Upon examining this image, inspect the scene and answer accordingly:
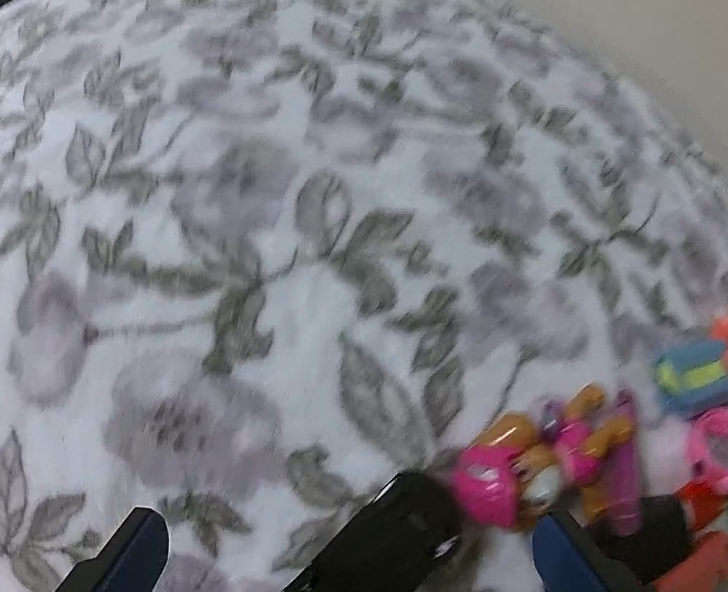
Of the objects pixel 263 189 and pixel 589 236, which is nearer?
pixel 263 189

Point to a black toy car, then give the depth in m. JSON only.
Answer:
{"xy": [376, 568], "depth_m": 0.127}

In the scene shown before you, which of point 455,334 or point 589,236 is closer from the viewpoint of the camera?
point 455,334

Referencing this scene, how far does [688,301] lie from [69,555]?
1.203ft

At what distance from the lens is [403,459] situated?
0.17 m

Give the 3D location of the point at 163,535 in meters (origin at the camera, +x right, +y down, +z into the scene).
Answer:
(-0.050, 0.057, 0.090)

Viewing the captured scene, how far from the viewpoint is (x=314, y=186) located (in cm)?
22.2

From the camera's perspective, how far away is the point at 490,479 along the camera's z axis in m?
0.14

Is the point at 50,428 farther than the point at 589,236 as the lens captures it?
No

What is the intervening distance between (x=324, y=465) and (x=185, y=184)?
0.15 metres

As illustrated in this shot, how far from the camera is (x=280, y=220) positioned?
21.0 centimetres

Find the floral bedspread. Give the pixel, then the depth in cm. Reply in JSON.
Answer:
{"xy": [203, 250], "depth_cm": 19.7}

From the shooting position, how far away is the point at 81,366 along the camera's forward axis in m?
0.16

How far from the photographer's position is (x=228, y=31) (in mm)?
289

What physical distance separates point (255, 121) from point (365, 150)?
2.57 inches

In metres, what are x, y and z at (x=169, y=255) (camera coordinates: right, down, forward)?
(-0.089, -0.021, 0.193)

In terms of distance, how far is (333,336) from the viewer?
7.40 inches

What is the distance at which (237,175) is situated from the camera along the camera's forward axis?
21.9 centimetres

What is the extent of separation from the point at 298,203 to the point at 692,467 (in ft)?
0.80
